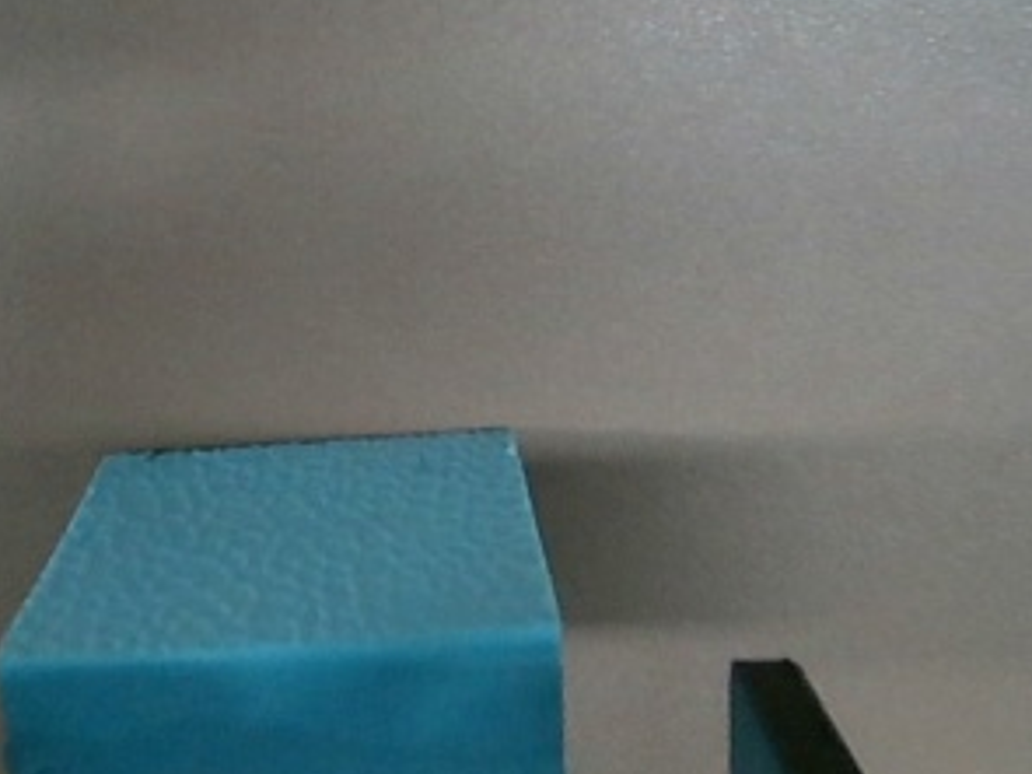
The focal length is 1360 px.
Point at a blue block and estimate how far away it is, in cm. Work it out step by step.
Pixel: (281, 663)
Endpoints: (7, 742), (563, 725)
Size in pixels = sqrt((563 - 7)^2 + (742 - 725)^2) = 556 px
True size: about 5.6 cm
Distance = focal length * true size / size in pixels = 1360 * 5.6 / 556 = 13.7 cm
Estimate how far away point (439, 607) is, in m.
0.144
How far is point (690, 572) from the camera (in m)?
0.200
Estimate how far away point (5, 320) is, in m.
0.192
